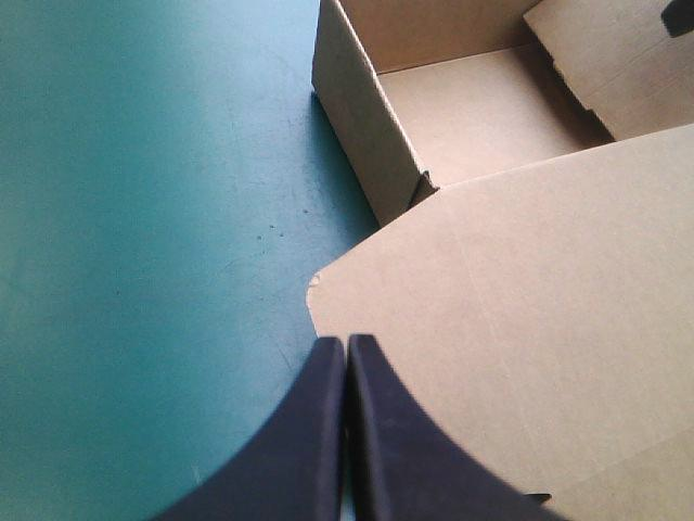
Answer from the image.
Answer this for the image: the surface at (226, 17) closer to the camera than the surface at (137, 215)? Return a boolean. false
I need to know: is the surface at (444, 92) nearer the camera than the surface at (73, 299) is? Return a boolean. false
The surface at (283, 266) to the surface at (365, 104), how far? 131 millimetres
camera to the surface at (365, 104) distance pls 366 millimetres
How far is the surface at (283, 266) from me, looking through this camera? 397 millimetres
